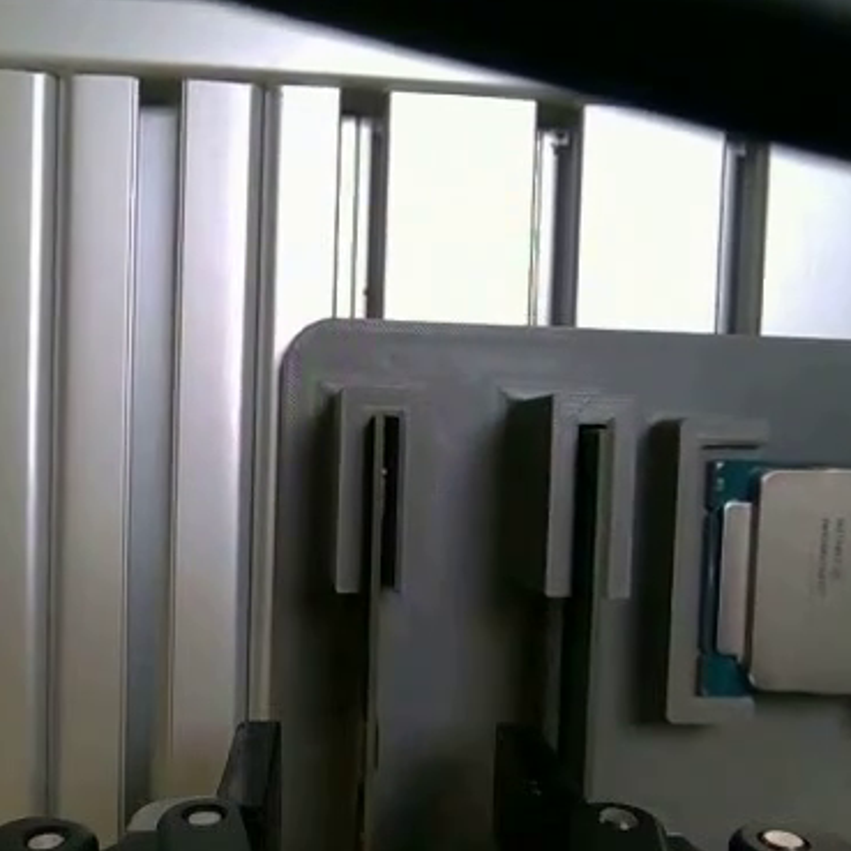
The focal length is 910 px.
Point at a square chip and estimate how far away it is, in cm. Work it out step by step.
Pixel: (836, 575)
Edges: (833, 695), (838, 469)
Span in the image = √((838 − 833)² + (695 − 469)²) = 226 px
Physical span ≈ 4.3 cm
Depth = focal length × physical span ÷ span in the image = 910 × 4.3 ÷ 226 = 17.3 cm
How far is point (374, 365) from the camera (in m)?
0.179
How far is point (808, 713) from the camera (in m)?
0.185
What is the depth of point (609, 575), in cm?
15.8
